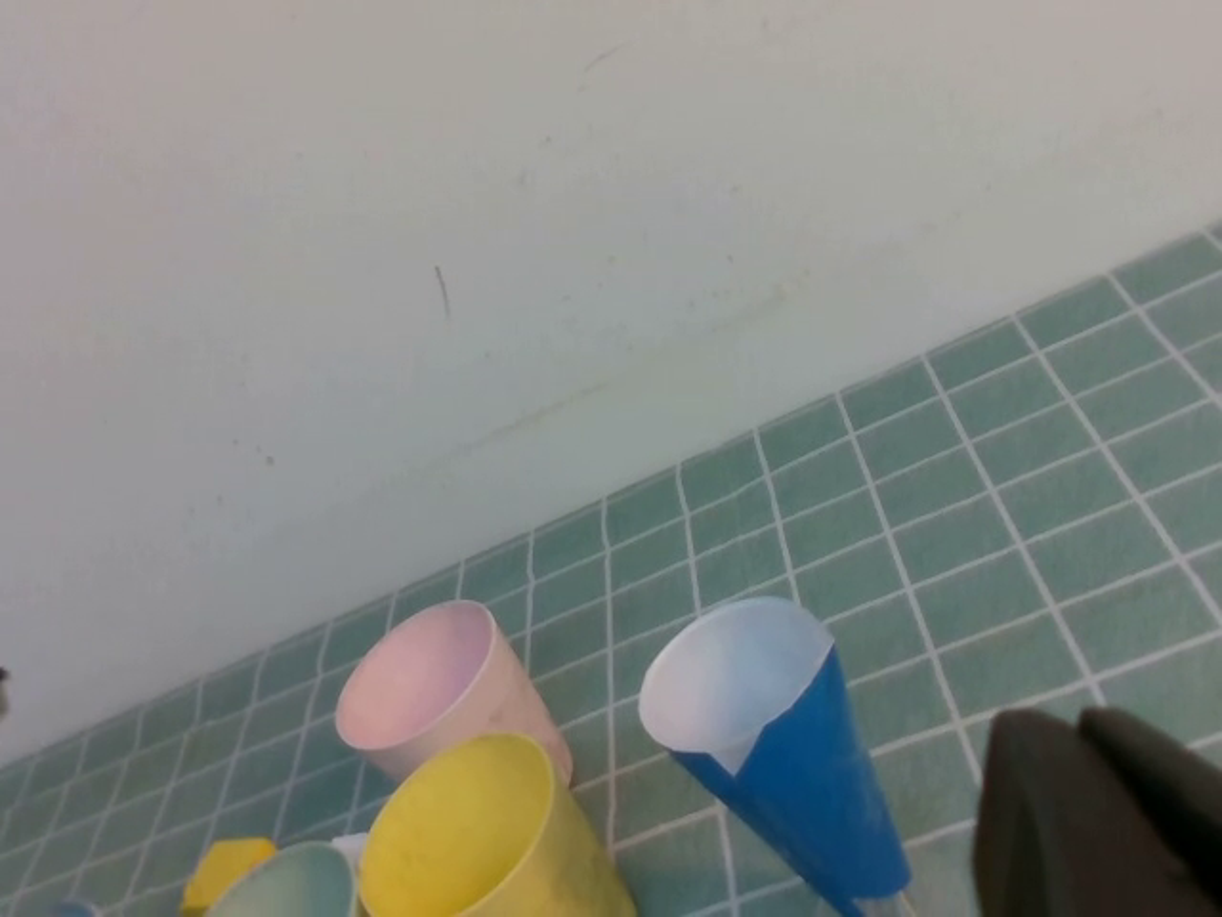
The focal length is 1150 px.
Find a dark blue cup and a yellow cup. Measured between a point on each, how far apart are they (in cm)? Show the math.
Dark blue cup: at (764, 747), depth ≈ 29.0 cm
Yellow cup: at (487, 831), depth ≈ 39.9 cm
Offset across the image ≈ 9.7 cm
Depth offset = 39.9 − 29.0 = 10.9 cm
Distance = √(offset across the image² + depth offset²) = √(9.7² + 10.9²) = 14.6 cm
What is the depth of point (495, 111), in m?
0.495
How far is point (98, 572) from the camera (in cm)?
63.9
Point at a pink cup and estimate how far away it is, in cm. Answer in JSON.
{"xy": [436, 690], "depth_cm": 48.0}
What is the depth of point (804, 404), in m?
0.578
